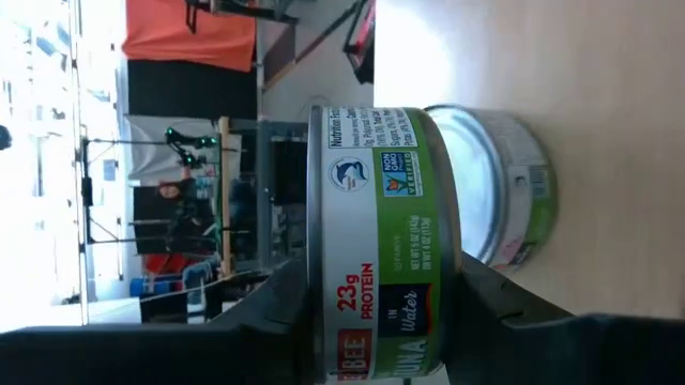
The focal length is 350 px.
i need the depth for the surface at (288, 42)
Answer in meters. -> 3.81 metres
Could you estimate how far the surface at (153, 44) is from the camera? Answer in meters. -> 4.13 metres
Could you estimate how far the surface at (213, 296) is from the camera? Answer in meters. -> 2.95 metres
camera to the surface at (338, 291) distance pls
Answer in meters. -> 0.08 metres
